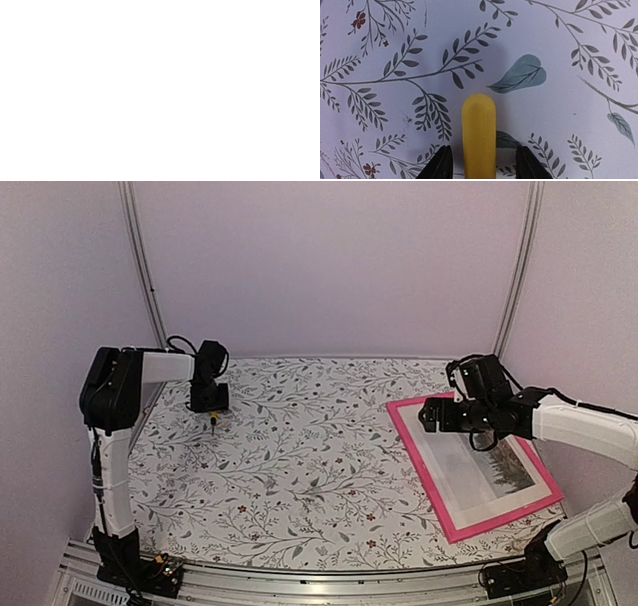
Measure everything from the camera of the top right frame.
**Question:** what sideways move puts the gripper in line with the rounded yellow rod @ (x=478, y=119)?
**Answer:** About 0.3 centimeters to the left, I think.

